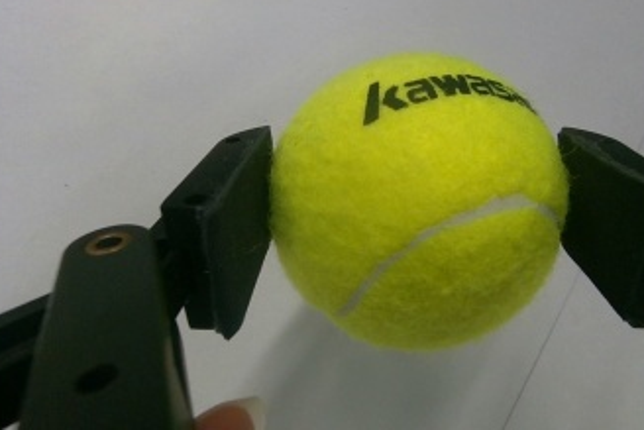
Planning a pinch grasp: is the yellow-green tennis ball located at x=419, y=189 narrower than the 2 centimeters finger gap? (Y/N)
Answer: N
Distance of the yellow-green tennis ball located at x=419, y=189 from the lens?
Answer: 2.5 inches
